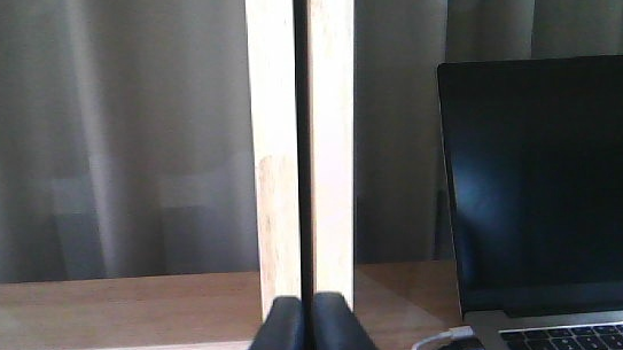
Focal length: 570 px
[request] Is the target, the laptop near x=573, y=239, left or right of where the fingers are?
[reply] Right for the laptop near x=573, y=239.
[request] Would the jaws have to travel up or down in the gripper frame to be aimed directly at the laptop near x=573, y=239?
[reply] It's down in the gripper's frame.
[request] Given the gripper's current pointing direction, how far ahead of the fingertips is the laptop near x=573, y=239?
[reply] Approximately 31.7 cm.
